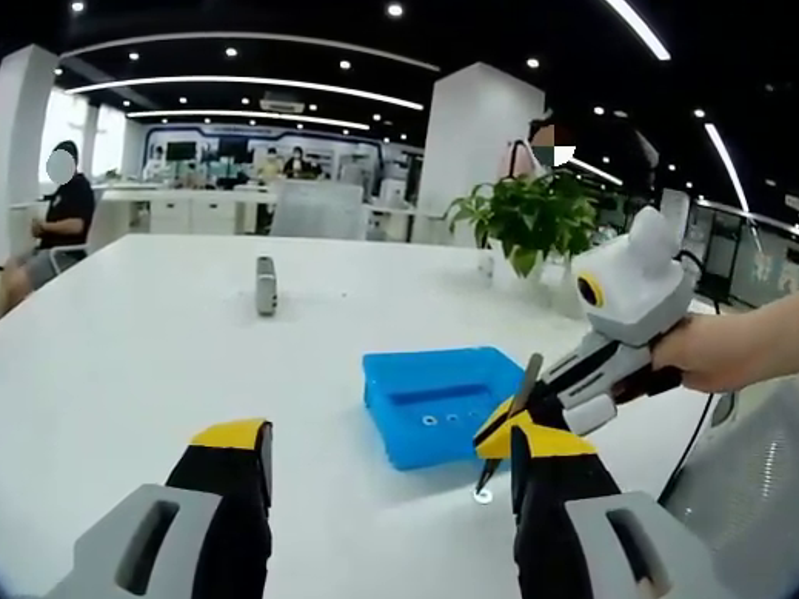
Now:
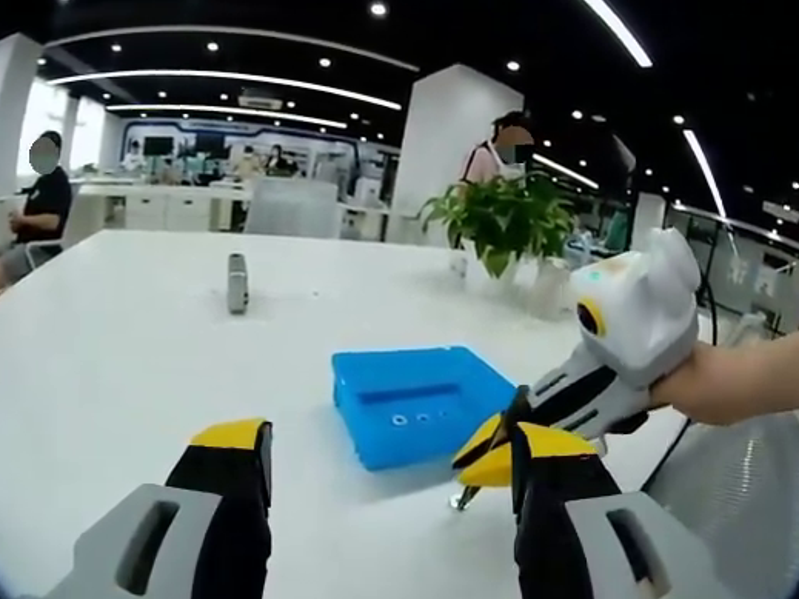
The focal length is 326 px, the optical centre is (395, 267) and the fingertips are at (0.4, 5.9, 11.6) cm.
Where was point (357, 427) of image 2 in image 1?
[388, 428]
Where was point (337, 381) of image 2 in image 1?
[368, 382]
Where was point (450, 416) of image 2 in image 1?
[478, 416]
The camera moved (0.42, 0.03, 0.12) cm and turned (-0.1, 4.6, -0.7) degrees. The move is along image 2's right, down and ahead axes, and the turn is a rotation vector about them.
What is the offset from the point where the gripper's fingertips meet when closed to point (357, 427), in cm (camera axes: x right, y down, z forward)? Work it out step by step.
Match in image 1: (388, 428)
Lens distortion: small
With the camera's turn undone = (388, 428) rotated by (0.1, -4.6, 0.7) degrees = (360, 428)
Disparity in x = 360 − 357 = 3 px, too small to triangulate
Depth by eye ≈ 24.0 cm
Right of the camera ≈ -3.0 cm
Down from the camera ≈ 12.9 cm
From the fingertips = (right, down, depth) − fingertips = (-3.0, 12.9, 24.0) − (0.4, 5.9, 11.6) = (-3.4, 7.0, 12.4) cm
Between the fingers? no
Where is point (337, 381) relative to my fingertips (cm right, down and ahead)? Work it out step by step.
Match in image 1: (368, 382)
Lens distortion: small
With the camera's turn undone = (368, 382) rotated by (0.1, -4.6, 0.7) degrees = (340, 382)
Disparity in x = 340 − 337 = 3 px, too small to triangulate
Depth by eye ≈ 28.6 cm
Right of the camera ≈ -5.3 cm
Down from the camera ≈ 10.5 cm
From the fingertips = (right, down, depth) − fingertips = (-5.3, 10.5, 28.6) − (0.4, 5.9, 11.6) = (-5.7, 4.6, 17.0) cm
Between the fingers? no
